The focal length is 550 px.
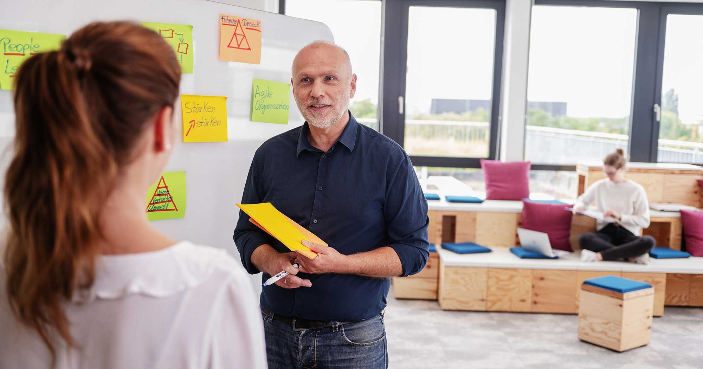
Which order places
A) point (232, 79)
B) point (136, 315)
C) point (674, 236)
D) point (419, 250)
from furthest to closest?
1. point (674, 236)
2. point (232, 79)
3. point (419, 250)
4. point (136, 315)

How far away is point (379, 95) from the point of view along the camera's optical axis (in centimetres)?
489

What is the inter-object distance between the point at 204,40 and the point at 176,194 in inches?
20.4

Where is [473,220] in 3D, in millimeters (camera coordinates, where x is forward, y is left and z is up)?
(4441, -992, -293)

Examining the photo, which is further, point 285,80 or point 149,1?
point 285,80

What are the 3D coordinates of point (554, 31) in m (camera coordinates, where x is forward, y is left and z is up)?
(4.96, -1.84, 1.39)

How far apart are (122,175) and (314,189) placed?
959 millimetres

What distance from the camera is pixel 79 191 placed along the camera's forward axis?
564 mm

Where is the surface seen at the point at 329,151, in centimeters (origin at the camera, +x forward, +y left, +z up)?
(157, 6, 10)

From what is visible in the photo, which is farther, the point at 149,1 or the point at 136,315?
the point at 149,1

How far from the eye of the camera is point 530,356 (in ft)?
10.5

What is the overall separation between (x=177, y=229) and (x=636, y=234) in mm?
3599

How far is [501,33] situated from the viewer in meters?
4.95

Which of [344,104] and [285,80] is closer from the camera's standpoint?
[344,104]

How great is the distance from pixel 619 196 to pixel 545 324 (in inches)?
47.0

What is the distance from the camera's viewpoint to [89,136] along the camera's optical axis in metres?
0.56

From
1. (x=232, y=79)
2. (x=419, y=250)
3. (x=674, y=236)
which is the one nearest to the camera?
(x=419, y=250)

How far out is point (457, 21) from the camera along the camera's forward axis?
4.94m

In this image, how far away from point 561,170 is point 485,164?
766mm

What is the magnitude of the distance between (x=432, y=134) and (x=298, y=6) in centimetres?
167

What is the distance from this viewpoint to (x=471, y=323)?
12.3 ft

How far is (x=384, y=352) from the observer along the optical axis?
1.56 metres

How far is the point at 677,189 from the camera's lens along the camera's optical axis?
15.1 feet
